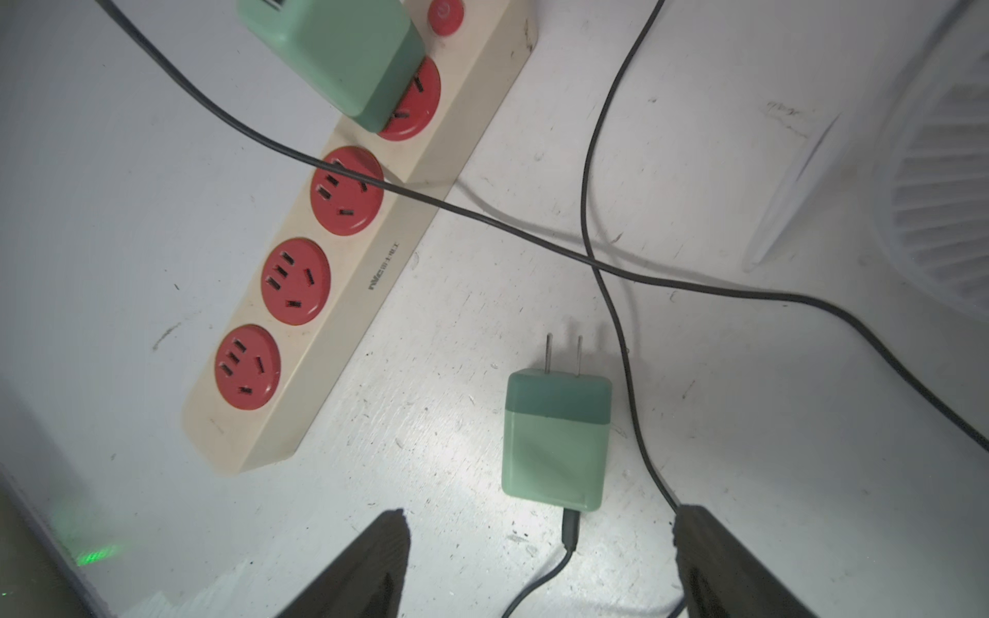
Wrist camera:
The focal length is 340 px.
1. The cream power strip at (374,289) left of the gripper? Answer yes or no.
yes
2. in gripper frame, up/down to the green adapter at (341,58), in millimetres? Positive means down.
-110
3. How far apart sideways are the gripper tips and the green adapter at (341,58), and in what direction, in millimetres? Count right as positive.
-60
4. How far is the green adapter at (341,58) in front of your fingers, counting only the direction they point, in millimetres?
76
5. How far forward must the end effector still travel before its fingertips draw even with the cream power strip at (374,289), in millimetres?
93
6. In the wrist cam, what up/down offset separates the end effector's pointing axis from the cream power strip at (374,289), in millimetres? Count down as positive.
-27
